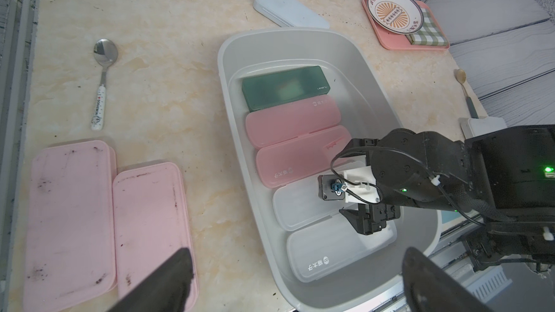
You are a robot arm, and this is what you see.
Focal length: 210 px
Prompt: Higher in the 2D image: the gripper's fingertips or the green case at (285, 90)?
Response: the green case at (285, 90)

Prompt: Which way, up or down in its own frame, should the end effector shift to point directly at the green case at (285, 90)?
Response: down

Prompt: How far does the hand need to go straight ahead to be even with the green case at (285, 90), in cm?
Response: 38

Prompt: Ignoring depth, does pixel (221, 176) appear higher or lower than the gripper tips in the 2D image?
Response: higher

